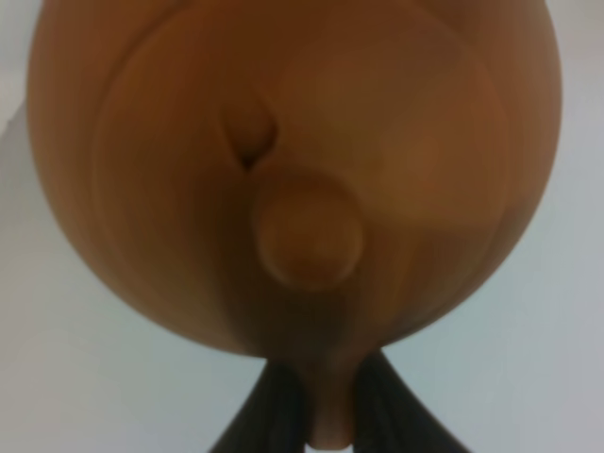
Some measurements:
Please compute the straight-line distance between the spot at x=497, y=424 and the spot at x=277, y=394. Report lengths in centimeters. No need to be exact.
15 cm or so.
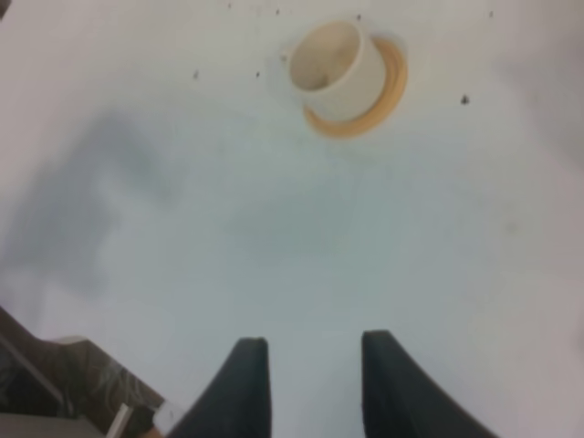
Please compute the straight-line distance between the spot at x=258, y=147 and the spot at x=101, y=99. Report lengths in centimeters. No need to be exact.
20 cm or so.
